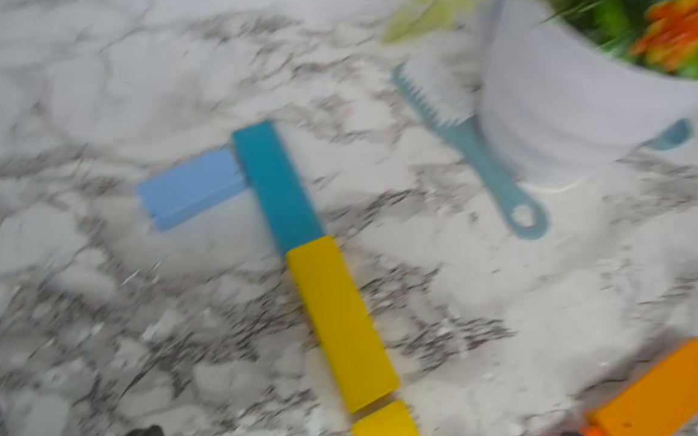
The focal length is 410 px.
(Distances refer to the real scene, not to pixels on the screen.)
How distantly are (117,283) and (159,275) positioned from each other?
2.3cm

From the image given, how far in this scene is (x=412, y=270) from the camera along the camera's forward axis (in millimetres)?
258

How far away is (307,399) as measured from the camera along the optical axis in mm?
220

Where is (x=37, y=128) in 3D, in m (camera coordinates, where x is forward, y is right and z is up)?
(0.273, -0.209, 0.056)

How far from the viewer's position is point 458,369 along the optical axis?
0.773ft

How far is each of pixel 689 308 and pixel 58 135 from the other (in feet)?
1.416

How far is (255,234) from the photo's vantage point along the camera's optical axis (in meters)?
0.257

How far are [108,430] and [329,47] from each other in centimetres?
28.4

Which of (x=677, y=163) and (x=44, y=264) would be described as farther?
(x=677, y=163)

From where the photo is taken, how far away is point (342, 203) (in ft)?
0.896

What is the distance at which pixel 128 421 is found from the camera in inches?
8.14

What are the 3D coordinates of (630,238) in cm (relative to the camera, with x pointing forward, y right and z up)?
(28.6, 19.8, -1.3)

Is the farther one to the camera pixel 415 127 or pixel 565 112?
pixel 415 127

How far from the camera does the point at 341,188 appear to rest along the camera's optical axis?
10.96 inches

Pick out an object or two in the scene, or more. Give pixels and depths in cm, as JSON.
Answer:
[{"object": "light-blue block", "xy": [191, 186], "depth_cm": 25.0}, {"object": "teal block", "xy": [277, 186], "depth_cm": 25.6}]

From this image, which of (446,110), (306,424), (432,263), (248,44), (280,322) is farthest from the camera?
(248,44)

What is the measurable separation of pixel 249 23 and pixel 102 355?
0.829 feet

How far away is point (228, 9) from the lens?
34.0 centimetres
